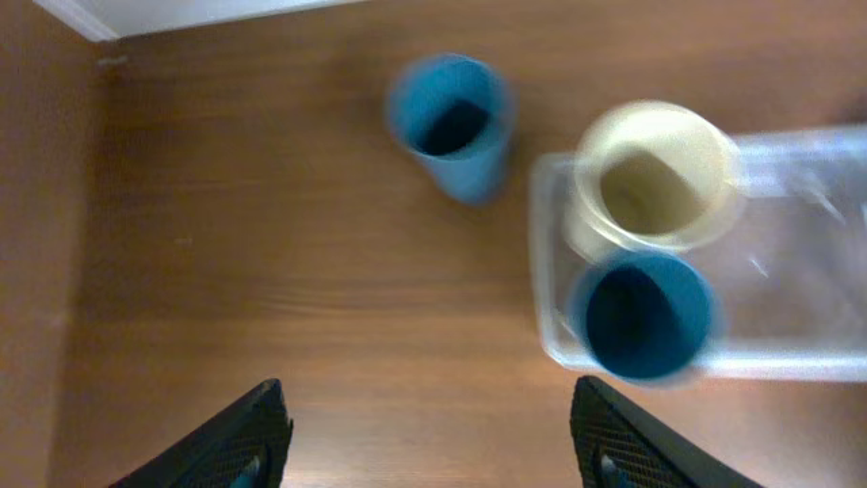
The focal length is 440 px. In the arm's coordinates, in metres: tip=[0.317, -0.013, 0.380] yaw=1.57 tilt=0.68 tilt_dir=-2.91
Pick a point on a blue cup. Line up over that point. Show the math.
Blue cup: pixel (450, 100)
Spot straight below the gripper: (501, 348)
Offset right in the picture ≈ -0.038 m
Offset up in the picture ≈ 0.229 m
Picture right, in the arm's axes = (cos(yaw), sin(yaw)) = (cos(1.57), sin(1.57)) = (0.001, 1.000)
Picture up, in the arm's axes = (-sin(yaw), cos(yaw)) = (-1.000, 0.001)
Move = offset right * picture right + offset up * picture up = -0.038 * (0.001, 1.000) + 0.229 * (-1.000, 0.001) = (-0.229, -0.038) m
New position = tip + move = (0.317, -0.013) + (-0.229, -0.038) = (0.088, -0.051) m
Length of the move = sqrt((-0.229)^2 + (-0.038)^2) = 0.232 m
Already lined up (within 0.02 m)? 0.232 >= 0.02, so no
